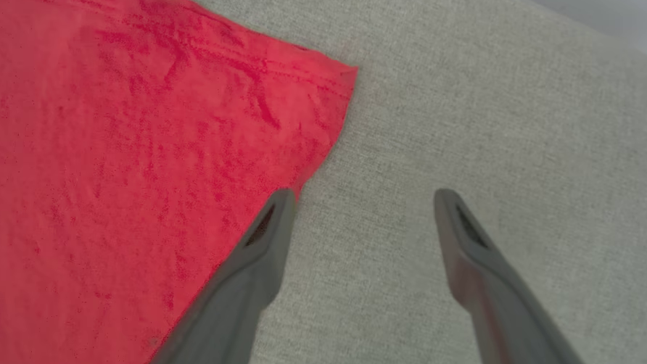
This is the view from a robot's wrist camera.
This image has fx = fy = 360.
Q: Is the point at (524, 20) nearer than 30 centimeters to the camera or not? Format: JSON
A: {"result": true}
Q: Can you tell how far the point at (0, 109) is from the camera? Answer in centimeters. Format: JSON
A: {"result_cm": 17.8}
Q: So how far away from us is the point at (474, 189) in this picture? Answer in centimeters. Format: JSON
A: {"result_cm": 18.9}
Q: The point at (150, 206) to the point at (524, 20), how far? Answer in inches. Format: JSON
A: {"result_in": 9.0}
